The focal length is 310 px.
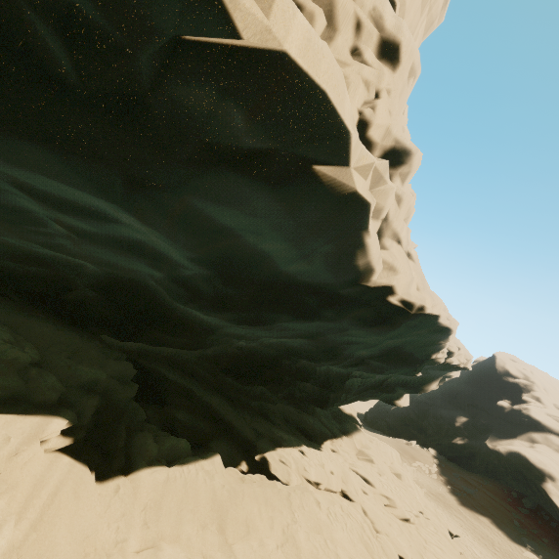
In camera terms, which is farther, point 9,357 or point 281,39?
point 9,357

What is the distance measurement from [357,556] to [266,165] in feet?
30.2

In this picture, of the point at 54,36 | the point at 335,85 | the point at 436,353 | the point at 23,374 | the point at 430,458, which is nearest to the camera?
the point at 54,36

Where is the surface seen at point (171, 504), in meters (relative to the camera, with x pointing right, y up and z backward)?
(-2.42, -5.08, -7.08)

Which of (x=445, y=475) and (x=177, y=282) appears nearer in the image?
(x=177, y=282)

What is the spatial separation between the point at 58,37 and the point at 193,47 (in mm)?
1006

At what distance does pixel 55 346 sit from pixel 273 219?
7217 millimetres

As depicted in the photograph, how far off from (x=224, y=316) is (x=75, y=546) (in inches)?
189

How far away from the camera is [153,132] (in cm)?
283

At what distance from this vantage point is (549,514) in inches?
1249

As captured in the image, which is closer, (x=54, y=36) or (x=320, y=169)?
(x=54, y=36)

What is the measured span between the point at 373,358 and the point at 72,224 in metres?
10.9

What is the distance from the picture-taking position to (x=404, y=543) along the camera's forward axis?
457 inches

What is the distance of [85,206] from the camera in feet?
14.1

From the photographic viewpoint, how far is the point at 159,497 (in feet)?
23.5

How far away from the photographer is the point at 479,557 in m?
24.4

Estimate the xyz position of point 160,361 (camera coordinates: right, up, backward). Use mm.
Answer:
(-5982, -4144, -16048)

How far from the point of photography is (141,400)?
14708mm

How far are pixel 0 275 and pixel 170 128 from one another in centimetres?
1015

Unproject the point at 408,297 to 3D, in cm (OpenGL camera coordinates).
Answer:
(312, -44, -739)

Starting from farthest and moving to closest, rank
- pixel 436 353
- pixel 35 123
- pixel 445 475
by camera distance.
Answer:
pixel 445 475, pixel 436 353, pixel 35 123

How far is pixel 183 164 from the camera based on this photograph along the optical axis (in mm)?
3147

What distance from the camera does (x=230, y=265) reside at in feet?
20.2
